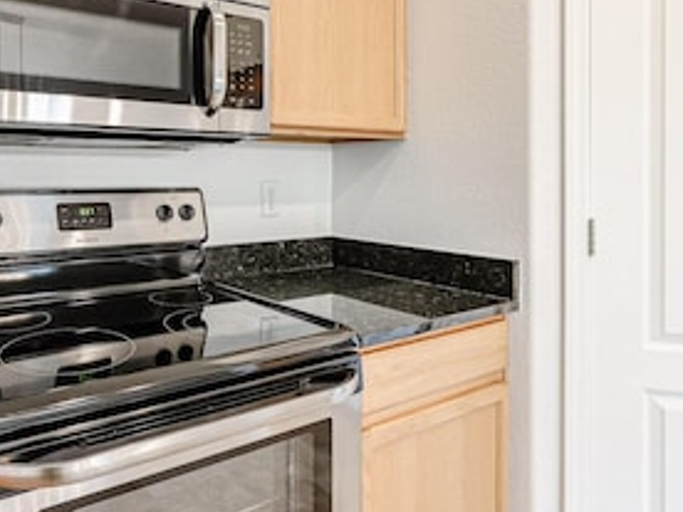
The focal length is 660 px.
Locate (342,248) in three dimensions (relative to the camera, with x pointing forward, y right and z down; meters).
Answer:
(2.48, -0.02, -0.04)

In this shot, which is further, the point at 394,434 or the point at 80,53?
the point at 394,434

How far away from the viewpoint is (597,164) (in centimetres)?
201

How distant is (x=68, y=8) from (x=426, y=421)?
1340 millimetres

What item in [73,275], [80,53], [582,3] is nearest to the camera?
[80,53]

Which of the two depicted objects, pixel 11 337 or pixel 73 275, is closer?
pixel 11 337

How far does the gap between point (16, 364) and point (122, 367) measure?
0.20 m

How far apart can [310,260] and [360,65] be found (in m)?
0.73

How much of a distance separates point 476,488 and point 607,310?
0.60m

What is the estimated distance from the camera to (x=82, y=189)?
169cm

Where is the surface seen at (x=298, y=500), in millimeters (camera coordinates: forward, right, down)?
(1507, -112, 520)

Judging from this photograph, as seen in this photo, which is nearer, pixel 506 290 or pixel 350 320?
pixel 350 320

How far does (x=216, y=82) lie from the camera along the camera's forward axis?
1535mm

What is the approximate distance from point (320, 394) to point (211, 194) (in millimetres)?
881

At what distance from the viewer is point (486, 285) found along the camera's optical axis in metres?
2.12

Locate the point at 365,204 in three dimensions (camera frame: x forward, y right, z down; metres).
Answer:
(2.40, 0.06, -0.19)

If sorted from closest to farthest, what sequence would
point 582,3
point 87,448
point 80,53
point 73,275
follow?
point 87,448 → point 80,53 → point 73,275 → point 582,3

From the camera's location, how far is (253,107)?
168cm

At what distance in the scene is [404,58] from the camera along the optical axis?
7.24 feet

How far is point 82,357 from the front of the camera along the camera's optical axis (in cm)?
122

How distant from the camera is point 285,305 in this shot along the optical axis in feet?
5.83

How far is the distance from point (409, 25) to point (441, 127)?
363 millimetres

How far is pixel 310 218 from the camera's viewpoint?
2.44 m
